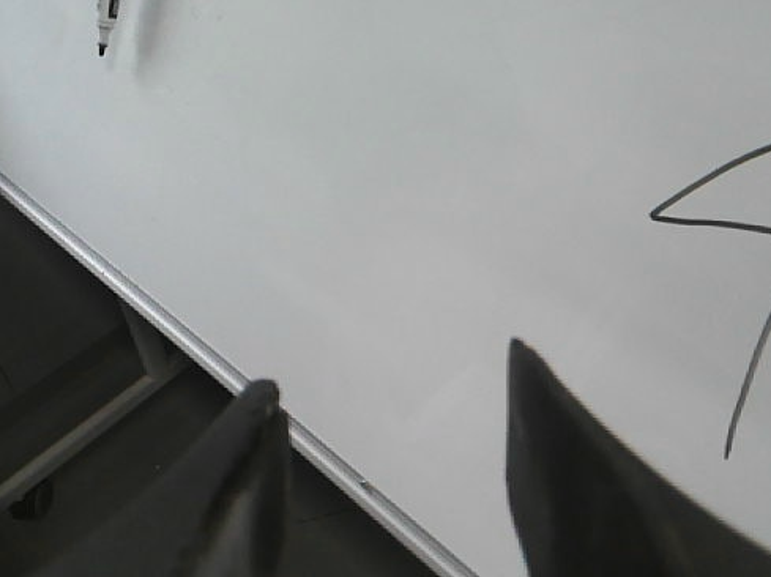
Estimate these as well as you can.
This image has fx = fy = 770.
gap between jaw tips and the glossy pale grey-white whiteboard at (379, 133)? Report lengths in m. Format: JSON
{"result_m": 0.351}
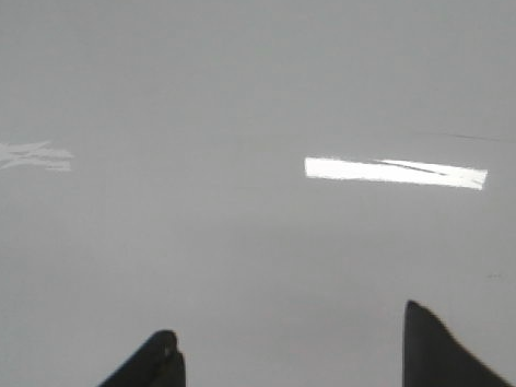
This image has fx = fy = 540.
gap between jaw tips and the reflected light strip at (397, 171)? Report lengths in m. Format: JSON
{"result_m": 0.293}
